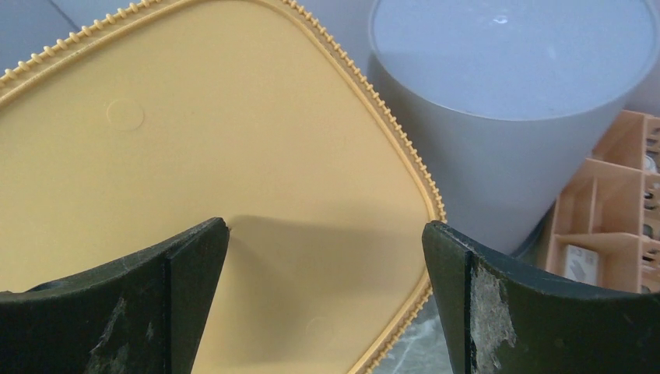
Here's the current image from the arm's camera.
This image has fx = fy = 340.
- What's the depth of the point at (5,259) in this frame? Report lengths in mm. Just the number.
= 136
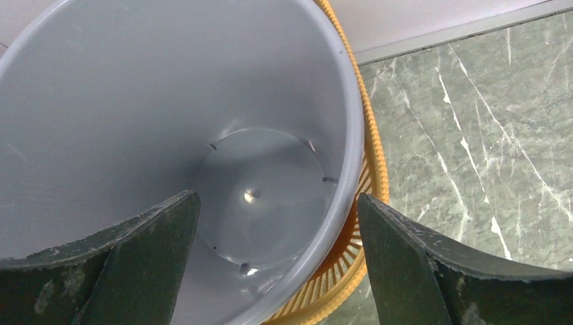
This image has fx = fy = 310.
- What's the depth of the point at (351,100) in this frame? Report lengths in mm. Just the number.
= 162
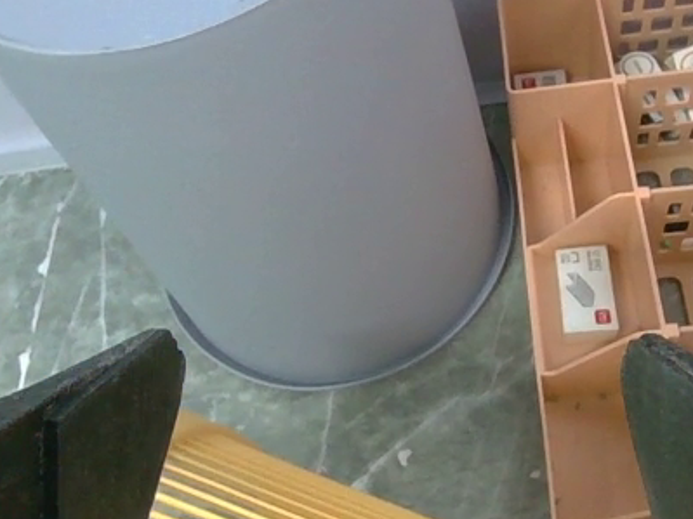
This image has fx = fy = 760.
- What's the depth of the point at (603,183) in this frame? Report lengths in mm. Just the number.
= 478
